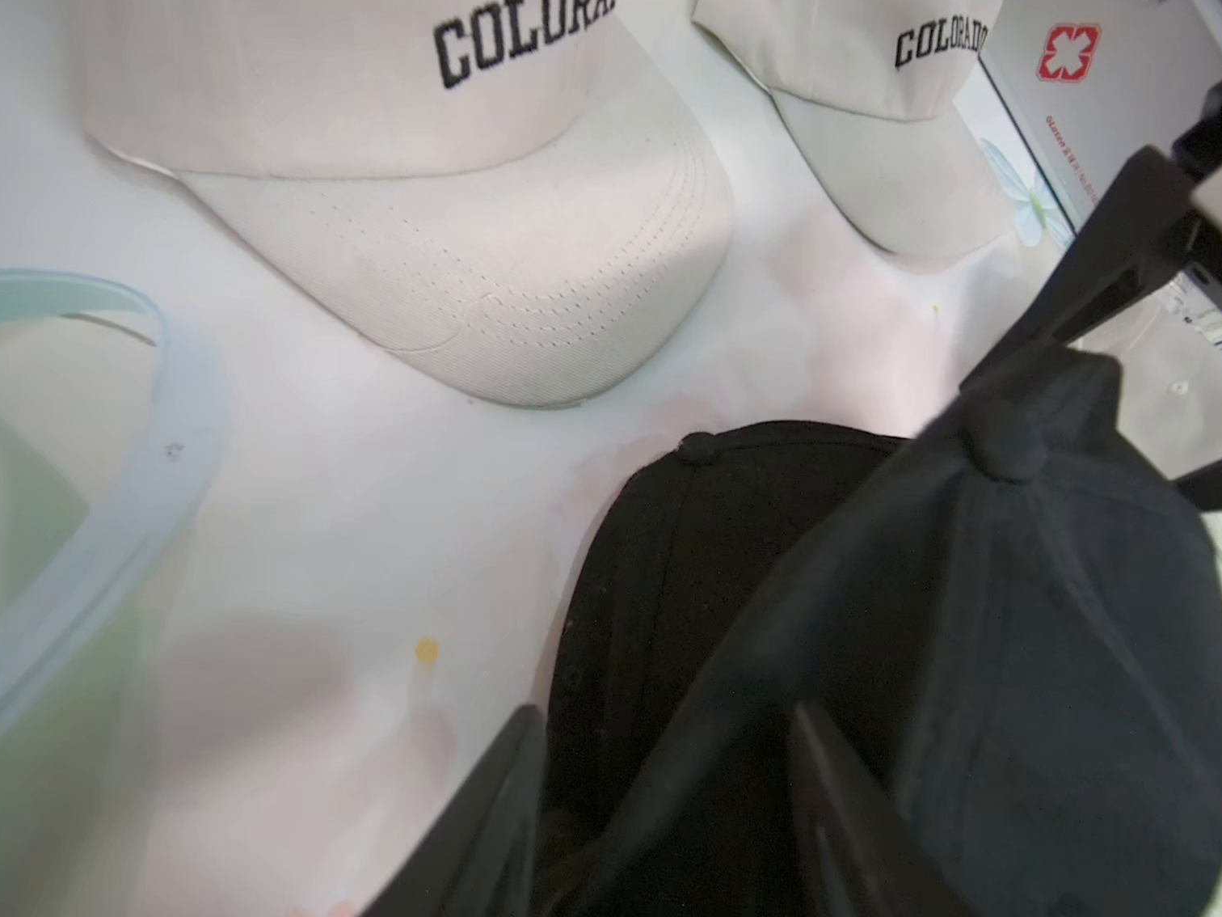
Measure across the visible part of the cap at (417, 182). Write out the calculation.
Real size ≈ 18.9 cm
Opposite edges: (183, 182), (726, 182)
Apparent size = 726 - 183 = 543 px
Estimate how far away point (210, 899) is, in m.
0.119
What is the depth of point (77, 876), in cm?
11.1
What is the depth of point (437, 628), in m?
0.154
